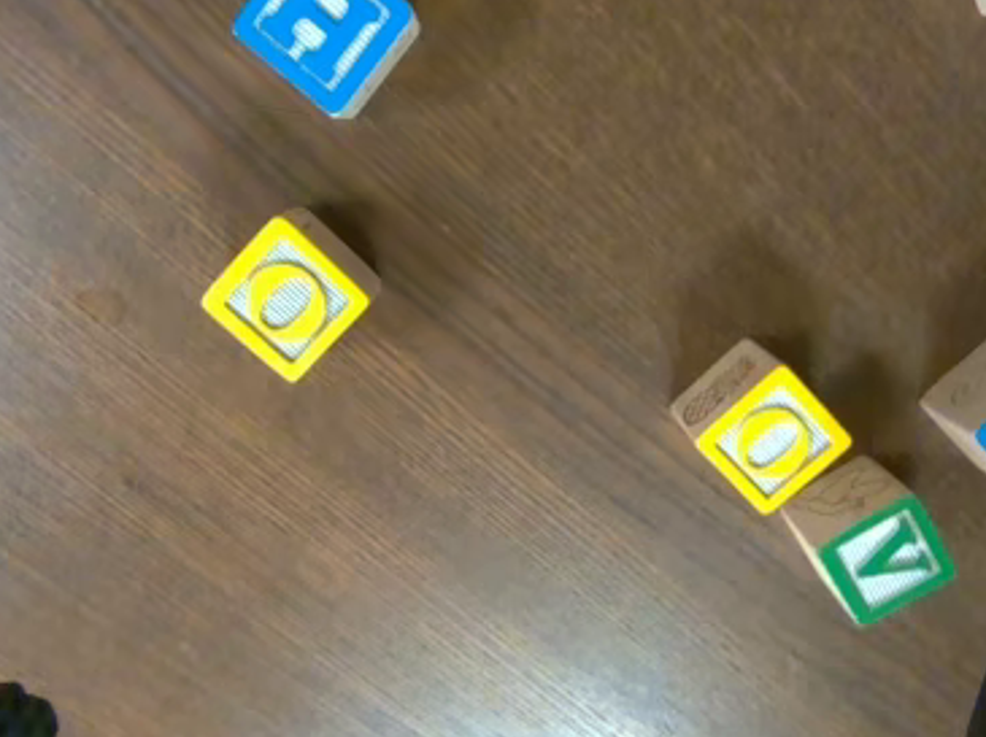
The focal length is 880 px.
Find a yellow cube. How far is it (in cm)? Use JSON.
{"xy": [301, 284], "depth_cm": 21.2}
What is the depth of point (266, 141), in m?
0.230
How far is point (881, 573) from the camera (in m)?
0.237
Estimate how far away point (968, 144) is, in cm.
23.1
